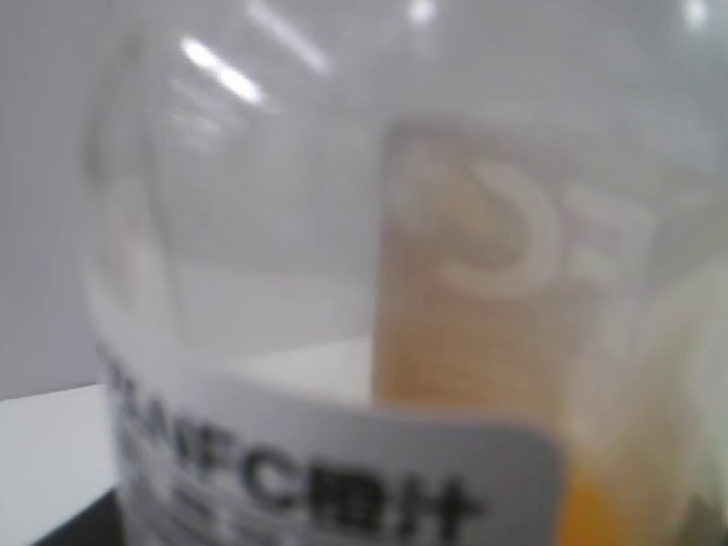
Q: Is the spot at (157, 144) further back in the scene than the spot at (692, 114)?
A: No
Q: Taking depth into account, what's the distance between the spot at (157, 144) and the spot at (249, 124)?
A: approx 3.5 cm
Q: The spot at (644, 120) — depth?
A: Its depth is about 31.6 cm.
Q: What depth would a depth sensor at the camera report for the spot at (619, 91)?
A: About 31.2 cm.
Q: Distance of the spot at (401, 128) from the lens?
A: About 28.8 cm from the camera.
